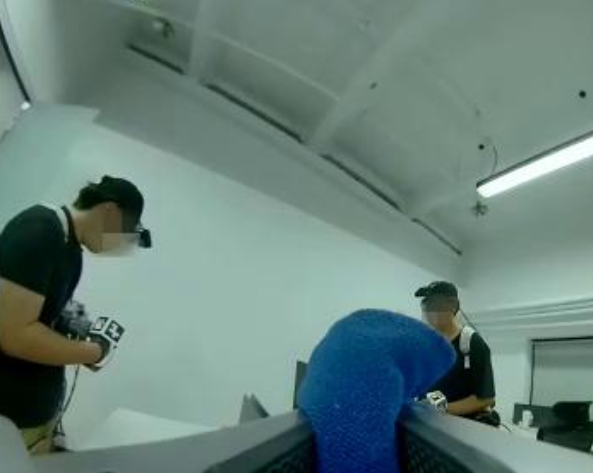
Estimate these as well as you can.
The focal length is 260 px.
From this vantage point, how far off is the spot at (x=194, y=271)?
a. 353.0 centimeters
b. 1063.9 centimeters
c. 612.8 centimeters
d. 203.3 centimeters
d
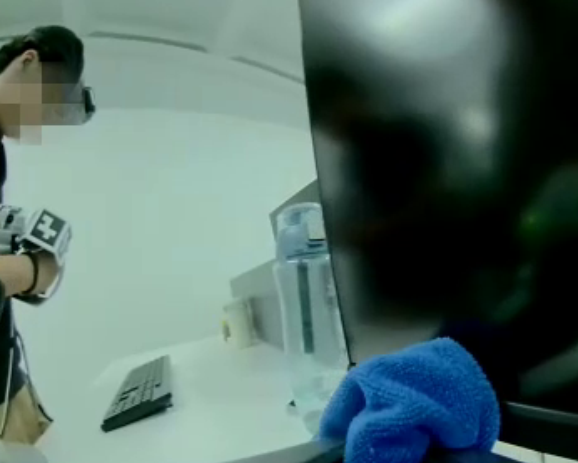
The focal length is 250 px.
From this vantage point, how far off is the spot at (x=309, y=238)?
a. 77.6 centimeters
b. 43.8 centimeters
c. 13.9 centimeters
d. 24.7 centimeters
d
